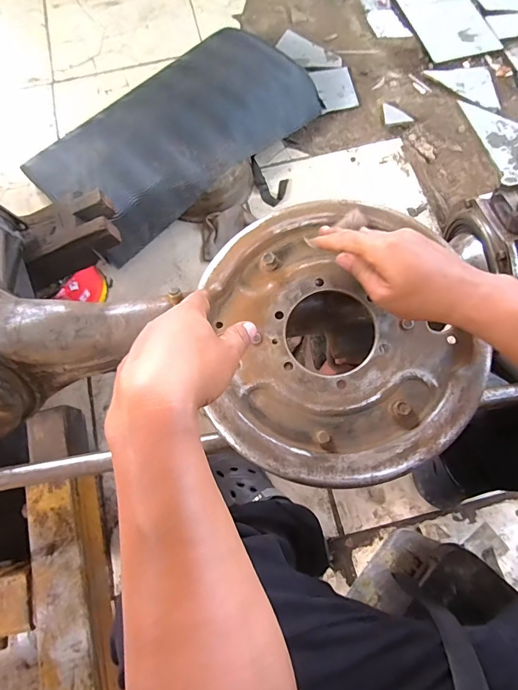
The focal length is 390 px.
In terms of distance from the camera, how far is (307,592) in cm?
31.9

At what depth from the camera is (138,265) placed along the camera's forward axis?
0.837m

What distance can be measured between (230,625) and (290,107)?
89.3 centimetres

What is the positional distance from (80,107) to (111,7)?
316 millimetres

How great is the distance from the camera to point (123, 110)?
0.814 meters

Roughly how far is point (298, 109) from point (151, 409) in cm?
83.4

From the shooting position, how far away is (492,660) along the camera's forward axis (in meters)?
0.311

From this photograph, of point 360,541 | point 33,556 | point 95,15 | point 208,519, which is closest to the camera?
point 208,519

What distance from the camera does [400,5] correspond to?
1051 millimetres

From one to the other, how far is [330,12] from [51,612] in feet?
4.569

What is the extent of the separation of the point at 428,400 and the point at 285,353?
148 mm

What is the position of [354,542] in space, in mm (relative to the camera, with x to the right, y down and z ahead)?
(164, 339, 672)

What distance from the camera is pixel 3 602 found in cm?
51.9

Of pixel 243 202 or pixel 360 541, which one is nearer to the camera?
pixel 360 541

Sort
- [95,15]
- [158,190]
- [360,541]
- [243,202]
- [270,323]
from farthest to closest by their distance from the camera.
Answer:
1. [95,15]
2. [243,202]
3. [158,190]
4. [360,541]
5. [270,323]

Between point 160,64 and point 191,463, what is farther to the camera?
point 160,64

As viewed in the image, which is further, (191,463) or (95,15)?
(95,15)

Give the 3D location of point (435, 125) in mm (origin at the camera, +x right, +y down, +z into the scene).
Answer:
(421, -522, 934)

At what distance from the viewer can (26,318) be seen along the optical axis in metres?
0.428

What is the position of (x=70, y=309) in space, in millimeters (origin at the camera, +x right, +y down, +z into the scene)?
(-217, -41, 453)

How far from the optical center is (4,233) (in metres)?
0.557

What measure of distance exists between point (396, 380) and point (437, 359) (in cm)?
4.6

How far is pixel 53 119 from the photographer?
93.9 centimetres
